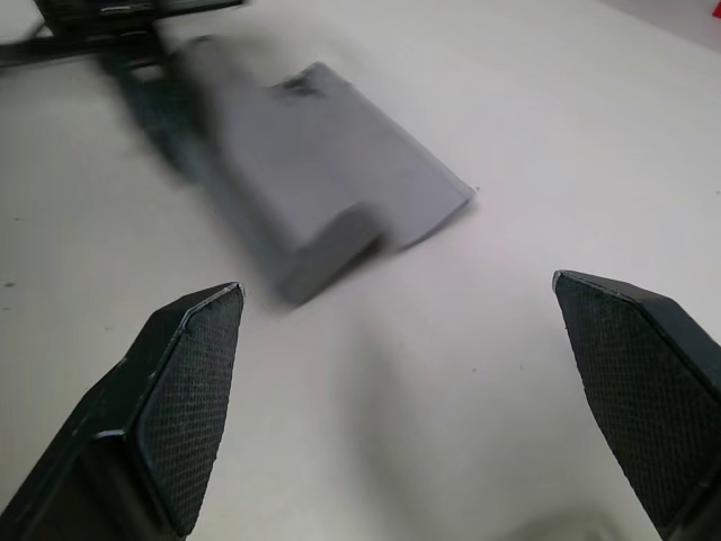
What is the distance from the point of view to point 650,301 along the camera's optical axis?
0.075 m

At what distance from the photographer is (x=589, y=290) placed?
8.8 centimetres

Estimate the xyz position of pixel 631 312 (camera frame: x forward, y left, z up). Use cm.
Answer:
(7.4, -4.7, -0.7)

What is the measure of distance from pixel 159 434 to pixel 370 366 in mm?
128

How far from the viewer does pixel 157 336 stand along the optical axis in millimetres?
69

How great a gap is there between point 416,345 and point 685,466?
0.424 feet

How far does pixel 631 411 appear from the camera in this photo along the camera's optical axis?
0.240 ft

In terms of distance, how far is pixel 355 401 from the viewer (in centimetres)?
17.5

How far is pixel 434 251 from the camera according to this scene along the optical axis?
220 mm

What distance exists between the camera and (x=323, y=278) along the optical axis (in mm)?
197

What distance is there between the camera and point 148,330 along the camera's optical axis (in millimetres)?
70

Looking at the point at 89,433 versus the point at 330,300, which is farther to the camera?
the point at 330,300

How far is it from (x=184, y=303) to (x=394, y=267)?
143mm

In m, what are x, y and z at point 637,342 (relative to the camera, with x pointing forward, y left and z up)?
(0.072, -0.046, -0.012)

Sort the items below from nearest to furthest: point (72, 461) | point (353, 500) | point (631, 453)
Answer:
point (72, 461) < point (631, 453) < point (353, 500)

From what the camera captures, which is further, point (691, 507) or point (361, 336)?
point (361, 336)

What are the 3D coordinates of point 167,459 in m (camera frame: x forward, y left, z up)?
(0.063, 0.027, -0.027)

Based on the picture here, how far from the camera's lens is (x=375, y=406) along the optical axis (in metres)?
0.174

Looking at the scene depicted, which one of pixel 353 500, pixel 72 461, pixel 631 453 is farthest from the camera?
pixel 353 500

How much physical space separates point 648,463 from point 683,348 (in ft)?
0.065

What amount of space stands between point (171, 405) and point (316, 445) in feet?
0.357

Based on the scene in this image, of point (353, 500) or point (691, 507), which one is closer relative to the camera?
point (691, 507)
